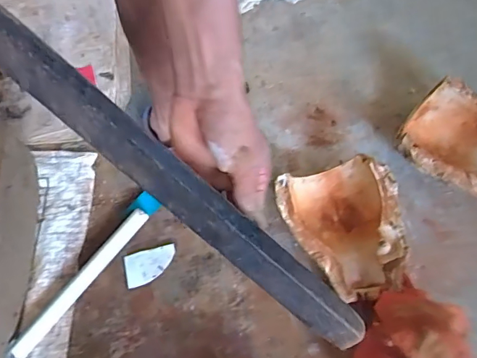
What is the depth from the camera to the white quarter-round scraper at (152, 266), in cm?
71.5
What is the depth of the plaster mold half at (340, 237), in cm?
71.9
